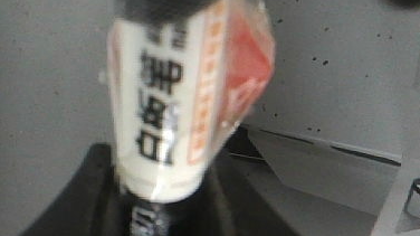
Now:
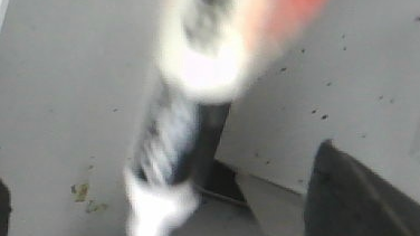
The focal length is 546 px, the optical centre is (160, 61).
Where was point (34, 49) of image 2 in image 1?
[32, 35]
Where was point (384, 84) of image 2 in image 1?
[381, 21]
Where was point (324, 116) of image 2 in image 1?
[325, 62]
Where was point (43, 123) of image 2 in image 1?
[52, 107]
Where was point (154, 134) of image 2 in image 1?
moved
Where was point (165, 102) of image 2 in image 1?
moved
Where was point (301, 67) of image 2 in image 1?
[297, 16]
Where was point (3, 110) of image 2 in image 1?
[11, 99]
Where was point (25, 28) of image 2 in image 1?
[20, 15]
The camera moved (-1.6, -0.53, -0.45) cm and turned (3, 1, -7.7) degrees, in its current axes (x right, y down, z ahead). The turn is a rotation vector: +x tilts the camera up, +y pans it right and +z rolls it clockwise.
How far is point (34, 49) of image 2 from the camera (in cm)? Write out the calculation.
Same point in image 1: (32, 35)
Lens distortion: small
Without the rotation = (32, 35) rotated by (-3, -1, 7.7) degrees = (25, 46)
Shift in x = 25 − 34 = -9 px, too small to triangulate
Estimated depth ≈ 102.1 cm
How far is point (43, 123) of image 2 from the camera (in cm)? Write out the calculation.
Same point in image 1: (52, 107)
Lens distortion: small
Without the rotation = (52, 107) rotated by (-3, -1, 7.7) degrees = (34, 120)
Shift in x = 34 − 43 = -9 px, too small to triangulate
Estimated depth ≈ 102.2 cm
